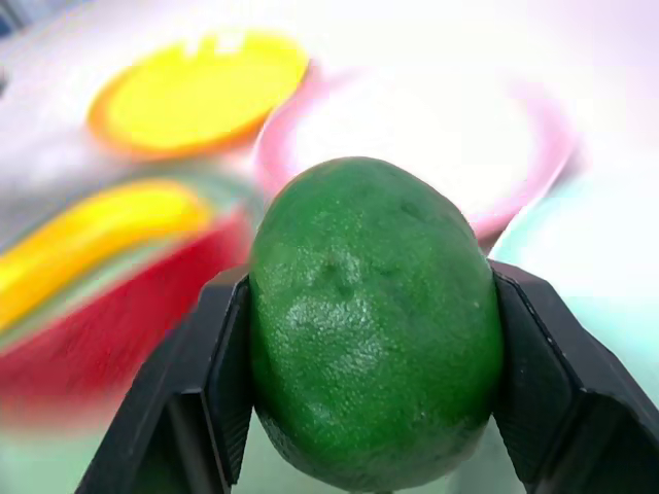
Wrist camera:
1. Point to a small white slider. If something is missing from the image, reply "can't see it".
can't see it
2. I'd like the distance from the camera to the fruit @ [376, 376]. Answer in mm. If something is missing from the image, reply "can't see it".
65 mm
